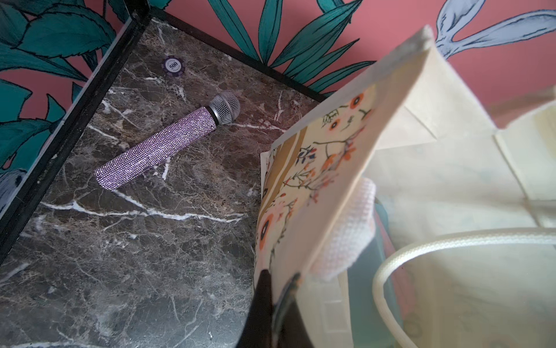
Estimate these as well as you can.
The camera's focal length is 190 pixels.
The purple poker chip at [172, 66] or the purple glitter microphone at [168, 141]: which one is farther away from the camera? Reply in plain English. For the purple poker chip at [172, 66] versus the purple glitter microphone at [168, 141], the deeper object is the purple poker chip.
What's the camera's distance to point [154, 214] in centimetres? Round it. Reply in plain English. Measured from the camera, point [154, 214] is 31 cm away.
What's the range from the camera to point [151, 170] in centimetres? Round it. Reply in plain English. Point [151, 170] lies at roughly 33 cm from the camera.
Tell me the distance from the viewpoint to point [195, 46]. Use centimetres. Round it. Reply in plain English. Measured from the camera, point [195, 46] is 39 cm away.
how far apart the purple glitter microphone at [168, 141] and point [129, 259]
Use centimetres. Round it. Reply in plain English. The distance separating the purple glitter microphone at [168, 141] and point [129, 259] is roughly 18 cm.
